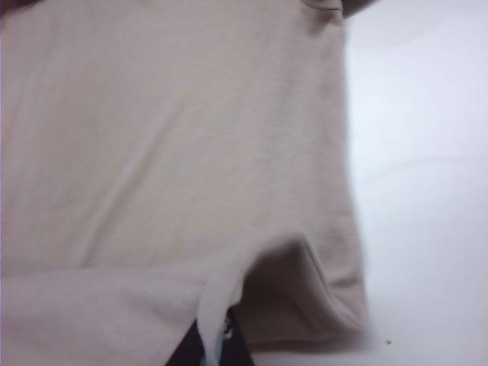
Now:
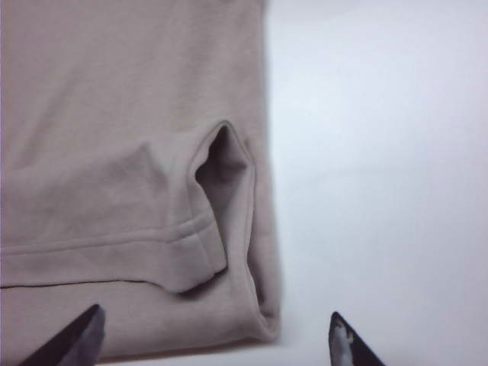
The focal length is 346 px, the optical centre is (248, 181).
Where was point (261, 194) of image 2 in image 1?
[343, 184]
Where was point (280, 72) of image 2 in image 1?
[355, 88]
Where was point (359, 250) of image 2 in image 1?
[430, 224]
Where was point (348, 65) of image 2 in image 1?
[413, 80]
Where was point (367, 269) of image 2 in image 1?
[438, 238]
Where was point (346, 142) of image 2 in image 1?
[415, 140]
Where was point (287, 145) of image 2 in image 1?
[364, 144]
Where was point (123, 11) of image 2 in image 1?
[221, 49]
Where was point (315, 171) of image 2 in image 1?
[389, 163]
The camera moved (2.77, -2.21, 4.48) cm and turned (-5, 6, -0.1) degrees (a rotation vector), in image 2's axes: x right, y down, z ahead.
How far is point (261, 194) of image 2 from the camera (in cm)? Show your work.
In image 1: (343, 184)
Lens distortion: small
Corrected for the turn = (343, 184) rotated by (5, -6, 0.1) degrees = (305, 154)
Parallax in x = 305 - 261 = 44 px
Pixels from centre = 305 - 248 = 57 px
Depth = (focal length * move right - pixels from centre * move ahead) / parallax = (346 * 2.77 - 57 * 4.48) / 44 = (958.42 - 255.36) / 44 = 703.06 / 44 = 16.0 cm
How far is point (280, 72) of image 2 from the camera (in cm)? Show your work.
In image 1: (355, 88)
Lens distortion: small
Corrected for the turn = (355, 88) rotated by (5, -6, 0.1) degrees = (319, 58)
Parallax in x = 319 - 280 = 39 px
Pixels from centre = 319 - 248 = 71 px
Depth = (focal length * move right - pixels from centre * move ahead) / parallax = (346 * 2.77 - 71 * 4.48) / 39 = (958.42 - 318.08) / 39 = 640.34 / 39 = 16.4 cm
